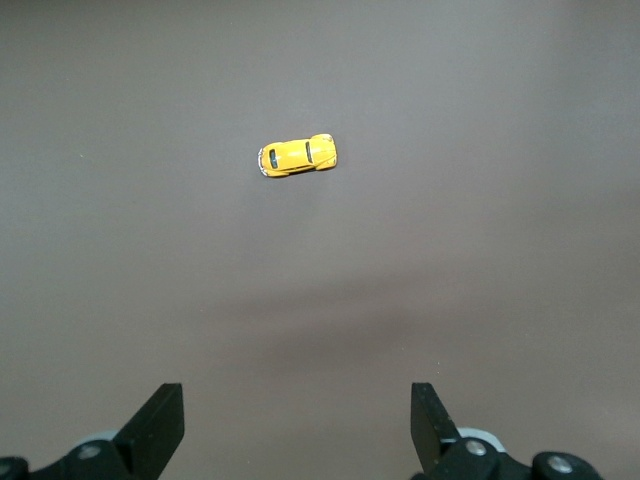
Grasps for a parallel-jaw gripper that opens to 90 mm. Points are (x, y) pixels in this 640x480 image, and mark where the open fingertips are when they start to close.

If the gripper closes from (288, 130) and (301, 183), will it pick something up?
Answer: Yes

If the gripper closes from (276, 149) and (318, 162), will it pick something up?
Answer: No

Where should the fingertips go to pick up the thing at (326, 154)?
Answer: [[293, 134], [301, 178]]

